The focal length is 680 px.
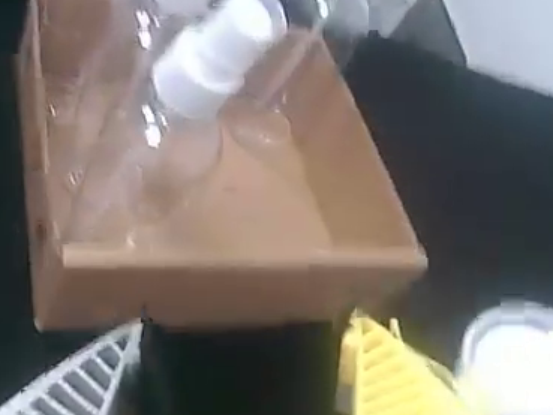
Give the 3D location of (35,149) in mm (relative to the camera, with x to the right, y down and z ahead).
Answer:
(-101, -24, 278)

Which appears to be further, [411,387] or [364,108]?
[364,108]

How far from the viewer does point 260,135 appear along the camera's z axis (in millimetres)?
377

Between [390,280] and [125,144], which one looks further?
[390,280]

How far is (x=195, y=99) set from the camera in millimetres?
200

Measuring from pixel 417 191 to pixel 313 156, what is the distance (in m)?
0.08

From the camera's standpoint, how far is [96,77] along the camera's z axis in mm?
301

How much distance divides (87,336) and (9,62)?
0.505 ft

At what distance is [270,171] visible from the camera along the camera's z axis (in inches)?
14.27

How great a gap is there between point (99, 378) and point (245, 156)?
10.31 inches

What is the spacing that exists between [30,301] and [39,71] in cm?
9.4

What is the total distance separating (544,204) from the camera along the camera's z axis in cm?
46.0

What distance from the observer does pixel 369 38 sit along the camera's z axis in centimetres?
49.6

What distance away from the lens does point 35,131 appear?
0.927 feet

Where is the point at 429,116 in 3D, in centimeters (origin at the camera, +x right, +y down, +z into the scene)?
(10.2, -6.1, 46.7)

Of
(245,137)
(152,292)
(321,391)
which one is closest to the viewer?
(152,292)

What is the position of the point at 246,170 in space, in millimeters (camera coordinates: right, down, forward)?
(-16, -20, 357)

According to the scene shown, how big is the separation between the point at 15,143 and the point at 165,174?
0.12 m

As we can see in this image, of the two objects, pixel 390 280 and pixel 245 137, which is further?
pixel 245 137

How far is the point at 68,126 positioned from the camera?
31.8cm

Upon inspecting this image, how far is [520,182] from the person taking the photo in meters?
0.47

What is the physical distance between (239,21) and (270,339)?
0.16 m

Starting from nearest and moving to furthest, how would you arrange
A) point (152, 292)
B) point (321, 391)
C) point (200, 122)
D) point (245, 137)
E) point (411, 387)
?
point (411, 387) < point (200, 122) < point (152, 292) < point (321, 391) < point (245, 137)
